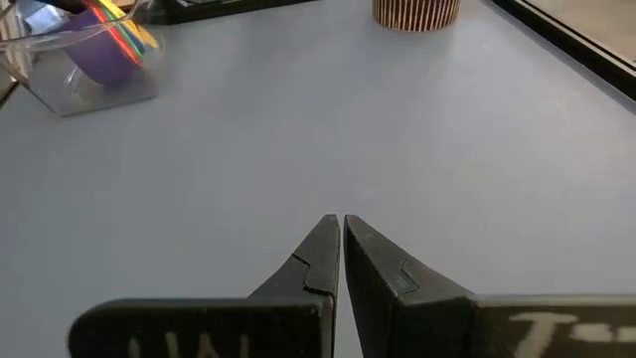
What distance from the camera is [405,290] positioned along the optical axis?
0.062 m

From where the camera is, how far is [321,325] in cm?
3.6

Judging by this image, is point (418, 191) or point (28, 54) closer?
point (418, 191)

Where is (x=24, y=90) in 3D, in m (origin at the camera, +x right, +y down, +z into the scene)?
(-0.392, -0.122, 0.441)

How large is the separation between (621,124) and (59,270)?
489mm

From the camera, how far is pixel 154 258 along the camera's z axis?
0.818ft

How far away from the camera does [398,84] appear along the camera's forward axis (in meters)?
0.371

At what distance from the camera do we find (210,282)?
0.231 m

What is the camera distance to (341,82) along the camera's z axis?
0.385m

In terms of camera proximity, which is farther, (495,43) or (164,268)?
(495,43)

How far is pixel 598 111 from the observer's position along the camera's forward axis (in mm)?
306

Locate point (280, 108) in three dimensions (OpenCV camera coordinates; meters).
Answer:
(-0.036, -0.079, 0.361)

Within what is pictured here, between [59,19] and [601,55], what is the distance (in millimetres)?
616

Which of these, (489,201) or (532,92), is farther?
(532,92)

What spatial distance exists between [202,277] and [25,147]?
28.8cm

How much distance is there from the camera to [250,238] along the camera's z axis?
0.253 meters

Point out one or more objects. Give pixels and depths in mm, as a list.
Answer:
- basket (60, 95): 379 mm
- cups (102, 52): 359 mm

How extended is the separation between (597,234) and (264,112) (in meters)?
0.305
